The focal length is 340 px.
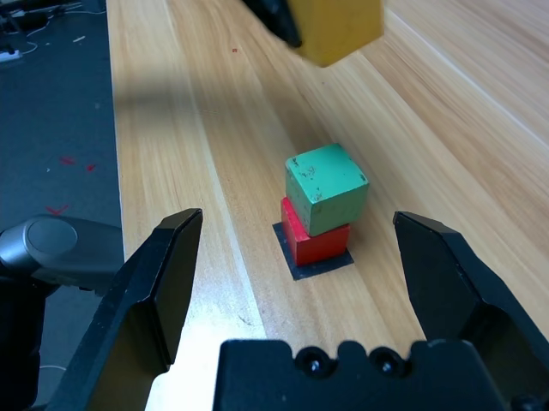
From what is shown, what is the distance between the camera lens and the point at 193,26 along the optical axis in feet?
1.601

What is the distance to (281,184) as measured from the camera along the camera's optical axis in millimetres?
309

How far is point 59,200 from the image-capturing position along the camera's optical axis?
1327 millimetres

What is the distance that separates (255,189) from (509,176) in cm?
22.5

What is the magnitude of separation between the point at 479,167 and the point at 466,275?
0.266 meters

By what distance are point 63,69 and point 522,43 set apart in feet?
7.333

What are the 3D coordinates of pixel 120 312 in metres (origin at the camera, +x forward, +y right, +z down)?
(0.075, -0.033, 0.024)

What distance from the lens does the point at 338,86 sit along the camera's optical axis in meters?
0.395

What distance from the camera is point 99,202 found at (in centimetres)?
130.4

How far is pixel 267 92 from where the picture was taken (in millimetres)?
393

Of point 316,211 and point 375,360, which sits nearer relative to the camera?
point 375,360

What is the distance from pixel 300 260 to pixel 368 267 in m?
0.052

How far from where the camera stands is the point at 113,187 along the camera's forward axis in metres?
1.346

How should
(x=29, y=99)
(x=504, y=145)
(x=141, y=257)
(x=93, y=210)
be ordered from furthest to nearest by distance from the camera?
(x=29, y=99)
(x=93, y=210)
(x=504, y=145)
(x=141, y=257)

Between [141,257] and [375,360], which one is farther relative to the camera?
[141,257]

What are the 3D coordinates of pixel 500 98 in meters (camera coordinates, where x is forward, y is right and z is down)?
(0.362, 0.249, -0.116)

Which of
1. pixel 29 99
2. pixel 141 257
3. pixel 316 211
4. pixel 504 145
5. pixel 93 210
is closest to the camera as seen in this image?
pixel 141 257

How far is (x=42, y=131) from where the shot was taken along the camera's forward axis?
1.608 meters

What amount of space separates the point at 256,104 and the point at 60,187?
129.9cm

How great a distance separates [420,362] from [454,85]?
1.335 feet

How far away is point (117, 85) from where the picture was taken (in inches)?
16.24

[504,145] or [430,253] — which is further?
[504,145]

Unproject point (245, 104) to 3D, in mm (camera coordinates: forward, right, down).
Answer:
(380, -27, -113)
